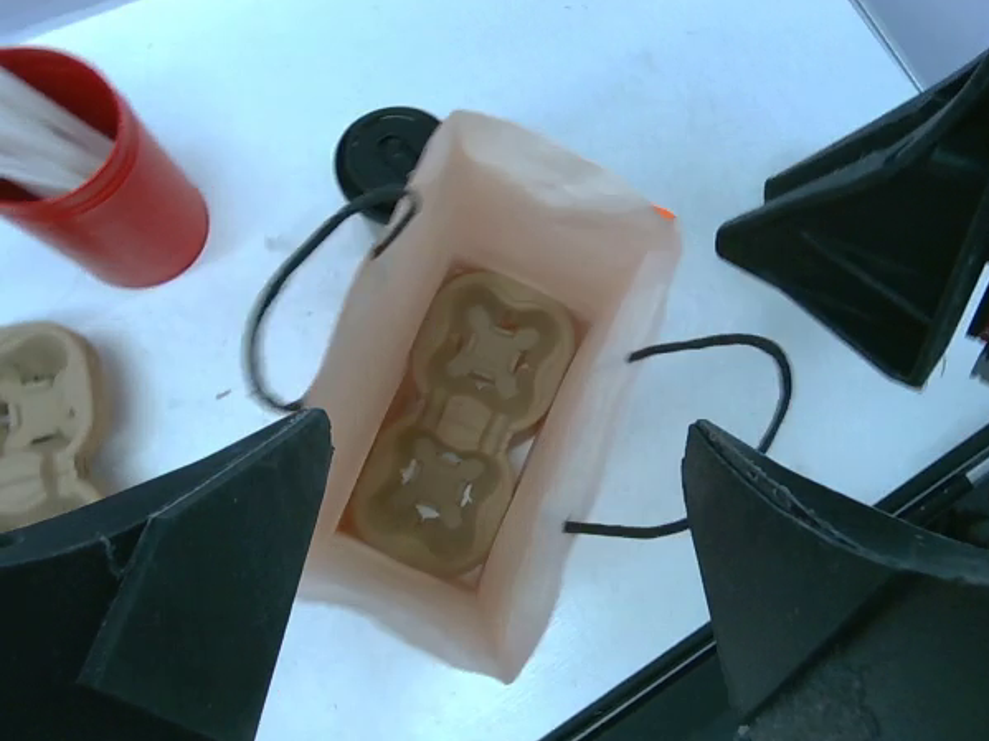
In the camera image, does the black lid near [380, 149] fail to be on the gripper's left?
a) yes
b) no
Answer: b
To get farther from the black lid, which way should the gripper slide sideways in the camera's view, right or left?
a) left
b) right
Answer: b
